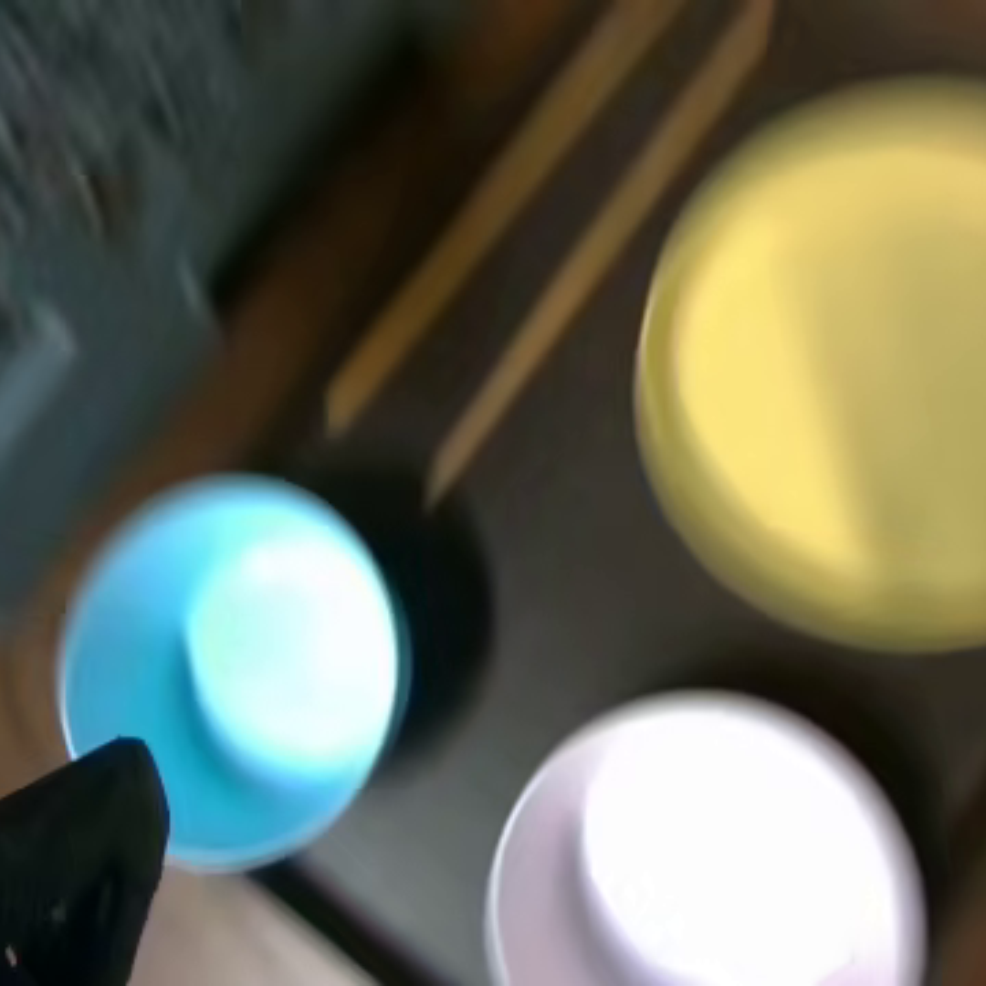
How far laterally do the gripper fingers have to travel to be aligned with the blue bowl seen at <236, 655>? Tell me briefly.
That's 13.1 centimeters to the left.
How far must the end effector move forward until its tips are level with the blue bowl seen at <236, 655>? Tell me briefly.
20.4 centimeters in the pointing direction.
